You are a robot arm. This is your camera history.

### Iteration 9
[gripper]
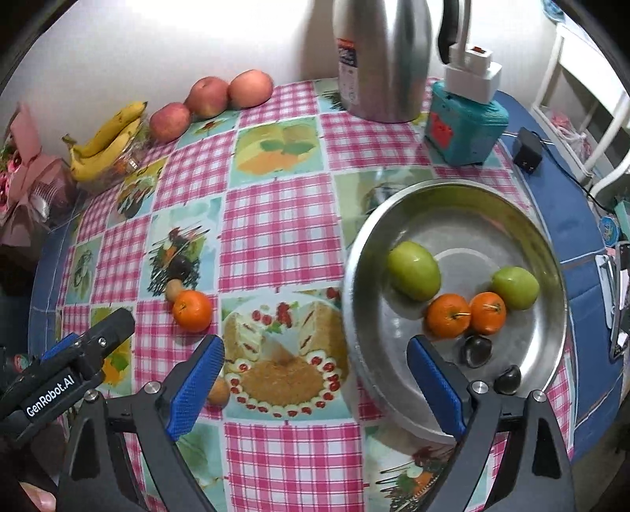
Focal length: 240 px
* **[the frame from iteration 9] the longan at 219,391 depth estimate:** 17.3 cm

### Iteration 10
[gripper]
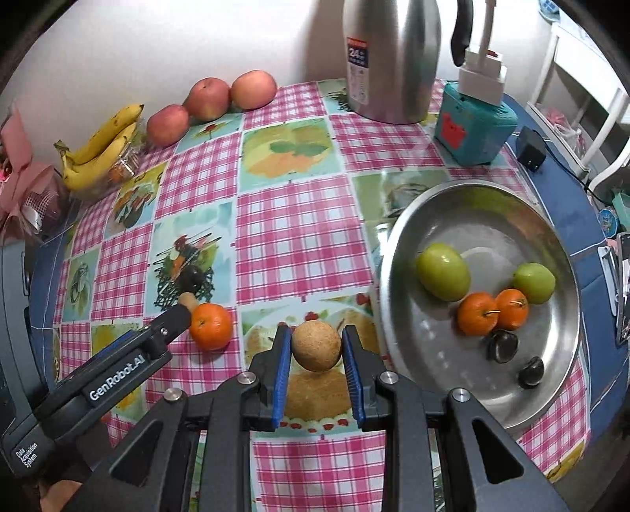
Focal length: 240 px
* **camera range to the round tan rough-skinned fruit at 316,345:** 11.2 cm
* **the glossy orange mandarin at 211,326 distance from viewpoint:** 17.5 cm
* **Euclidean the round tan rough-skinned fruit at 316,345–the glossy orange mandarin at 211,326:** 10.3 cm
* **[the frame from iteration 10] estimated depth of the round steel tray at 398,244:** 17.8 cm

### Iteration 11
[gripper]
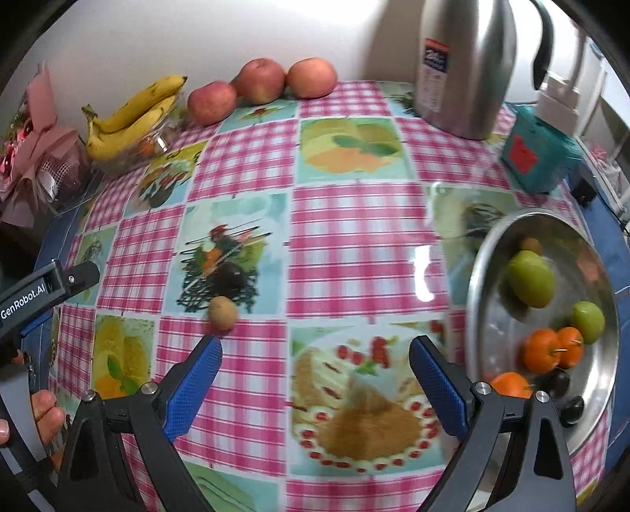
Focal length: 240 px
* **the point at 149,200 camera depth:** 25.1 cm
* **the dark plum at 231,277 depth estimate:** 17.4 cm
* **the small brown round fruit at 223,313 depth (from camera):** 16.1 cm
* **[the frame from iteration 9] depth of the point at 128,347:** 21.8 cm
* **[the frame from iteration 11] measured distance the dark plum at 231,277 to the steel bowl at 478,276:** 17.6 cm

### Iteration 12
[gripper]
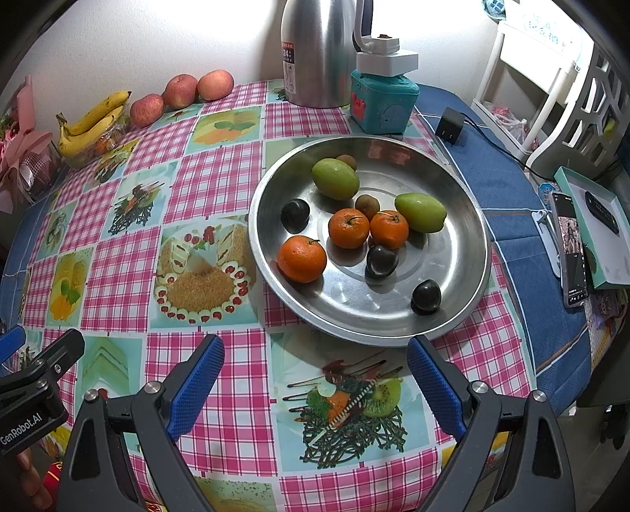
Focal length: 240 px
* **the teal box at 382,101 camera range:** 24.4 cm
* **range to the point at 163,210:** 24.9 cm
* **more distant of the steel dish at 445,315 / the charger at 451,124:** the charger
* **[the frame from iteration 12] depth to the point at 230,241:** 23.0 cm
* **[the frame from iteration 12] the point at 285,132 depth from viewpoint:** 30.0 cm
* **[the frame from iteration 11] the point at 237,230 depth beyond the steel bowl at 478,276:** 7.7 cm
